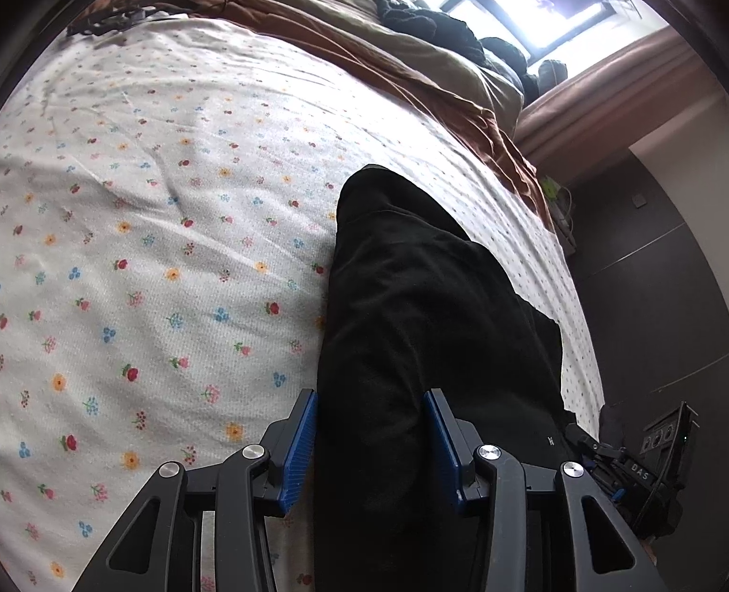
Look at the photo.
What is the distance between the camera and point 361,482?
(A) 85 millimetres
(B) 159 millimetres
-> A
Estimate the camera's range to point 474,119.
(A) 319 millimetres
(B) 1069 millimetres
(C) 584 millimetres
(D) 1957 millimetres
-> C
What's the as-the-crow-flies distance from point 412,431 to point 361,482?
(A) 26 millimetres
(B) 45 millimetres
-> A
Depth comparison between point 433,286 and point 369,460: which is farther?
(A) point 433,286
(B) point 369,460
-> A
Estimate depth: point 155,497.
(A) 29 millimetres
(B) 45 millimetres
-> B
